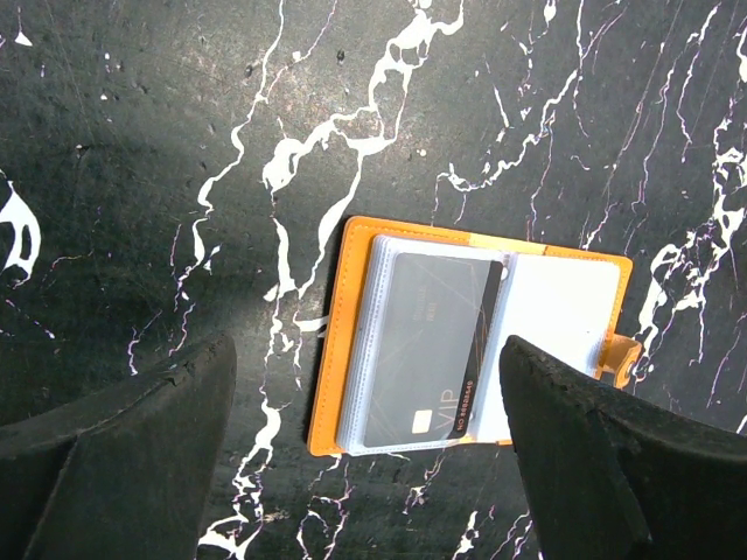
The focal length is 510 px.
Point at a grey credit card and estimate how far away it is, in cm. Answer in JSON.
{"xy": [442, 286], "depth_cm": 21.1}
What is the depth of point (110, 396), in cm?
9.6
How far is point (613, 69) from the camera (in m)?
0.23
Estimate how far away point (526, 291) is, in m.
0.23
